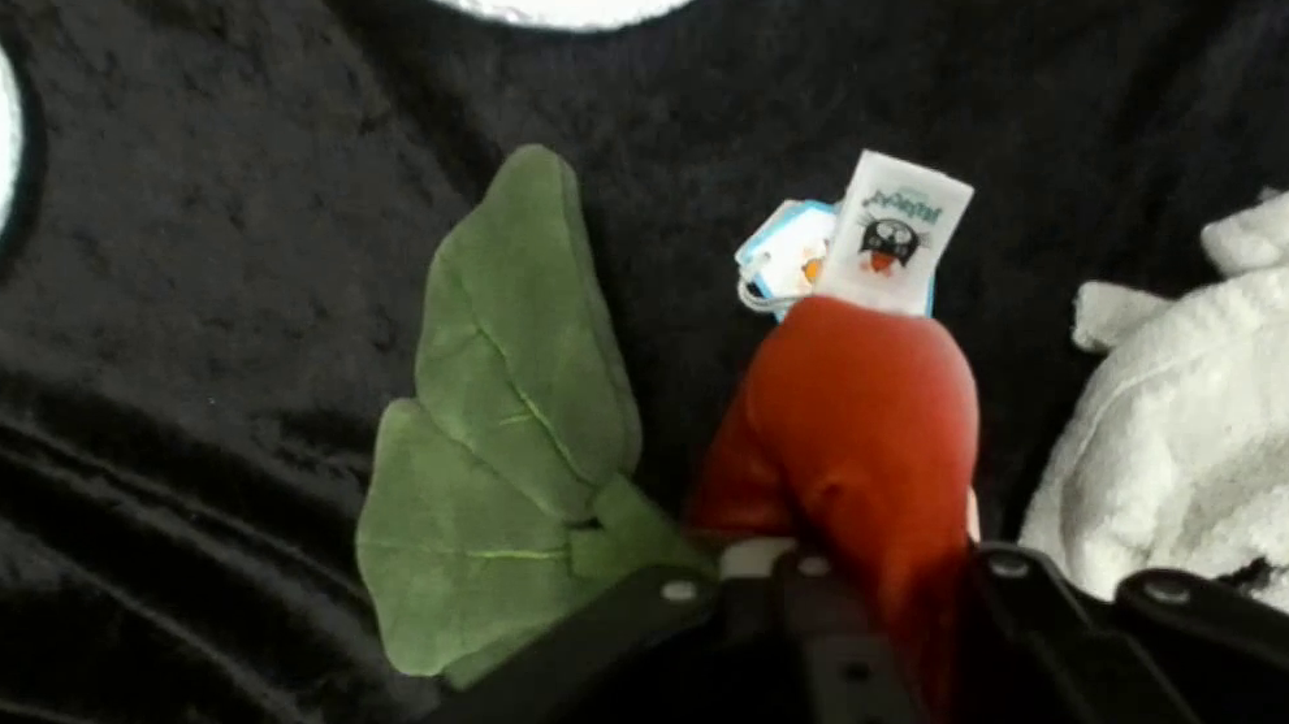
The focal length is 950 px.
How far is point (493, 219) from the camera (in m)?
0.220
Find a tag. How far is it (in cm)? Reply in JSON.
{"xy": [908, 200], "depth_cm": 23.5}
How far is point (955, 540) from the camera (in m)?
0.137
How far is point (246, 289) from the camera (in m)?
0.242
